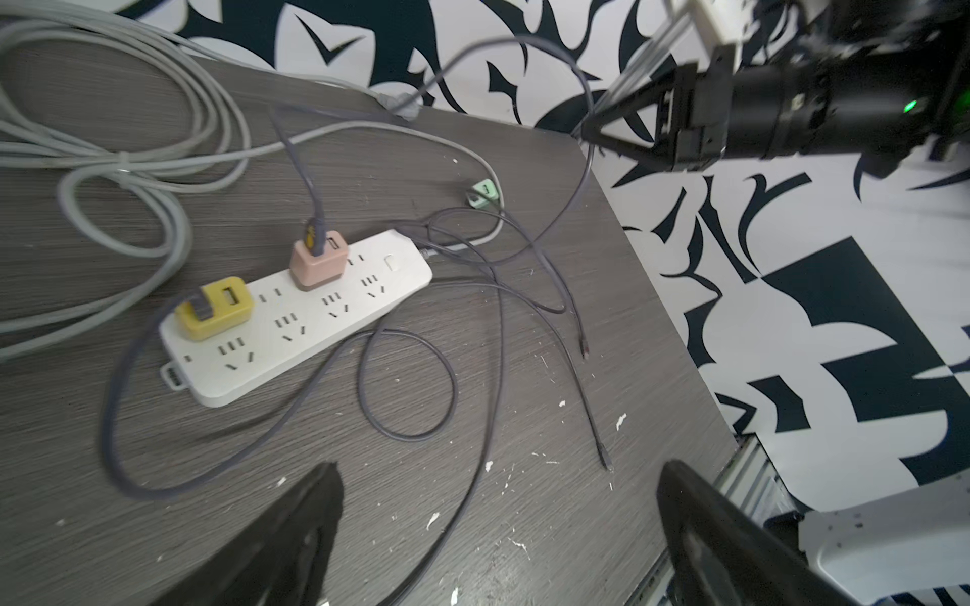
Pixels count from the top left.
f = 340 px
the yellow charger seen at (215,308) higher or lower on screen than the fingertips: Higher
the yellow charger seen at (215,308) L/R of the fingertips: Left
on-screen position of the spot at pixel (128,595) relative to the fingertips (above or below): Below
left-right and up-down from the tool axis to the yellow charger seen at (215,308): 19.2 centimetres to the left, 2.7 centimetres down
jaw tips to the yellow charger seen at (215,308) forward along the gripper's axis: 14.0 centimetres
